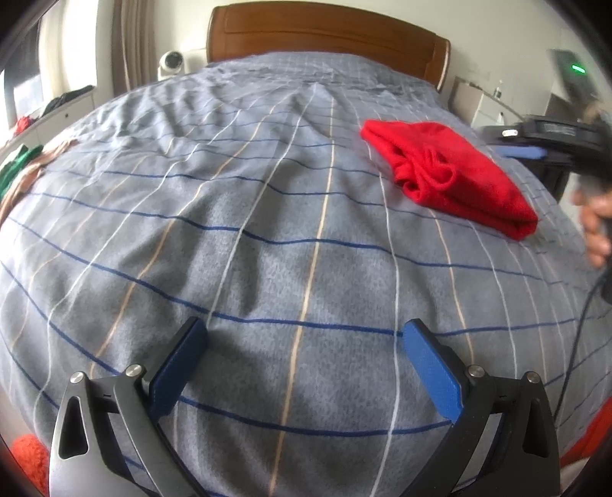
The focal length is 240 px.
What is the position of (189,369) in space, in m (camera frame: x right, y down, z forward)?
(-0.044, 0.046, 0.076)

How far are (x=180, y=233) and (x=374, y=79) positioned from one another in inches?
50.00

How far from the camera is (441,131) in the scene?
0.991ft

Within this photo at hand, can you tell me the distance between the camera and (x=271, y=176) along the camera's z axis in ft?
0.573

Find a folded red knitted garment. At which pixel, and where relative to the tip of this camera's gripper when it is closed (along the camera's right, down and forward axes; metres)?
(451, 172), offset (0.133, -0.106, 0.042)

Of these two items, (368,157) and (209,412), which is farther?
(368,157)

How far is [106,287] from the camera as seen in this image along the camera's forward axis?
96mm

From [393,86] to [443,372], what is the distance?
1.377 meters

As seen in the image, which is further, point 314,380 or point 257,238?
point 257,238

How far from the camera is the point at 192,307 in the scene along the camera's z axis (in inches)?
3.94

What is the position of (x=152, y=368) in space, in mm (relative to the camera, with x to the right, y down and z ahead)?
(-51, 40, 61)

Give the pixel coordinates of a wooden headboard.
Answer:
(326, 39)

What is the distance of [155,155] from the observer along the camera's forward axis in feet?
0.628

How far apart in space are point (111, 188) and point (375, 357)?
0.234 metres

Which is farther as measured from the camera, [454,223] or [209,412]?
[454,223]

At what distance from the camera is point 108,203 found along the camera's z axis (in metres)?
0.140

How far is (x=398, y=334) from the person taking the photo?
0.339 feet

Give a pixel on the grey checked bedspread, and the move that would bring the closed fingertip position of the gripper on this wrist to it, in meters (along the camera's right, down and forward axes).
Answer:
(268, 229), offset (-0.020, -0.048, 0.008)

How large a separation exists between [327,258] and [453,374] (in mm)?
87

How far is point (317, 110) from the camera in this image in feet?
1.140
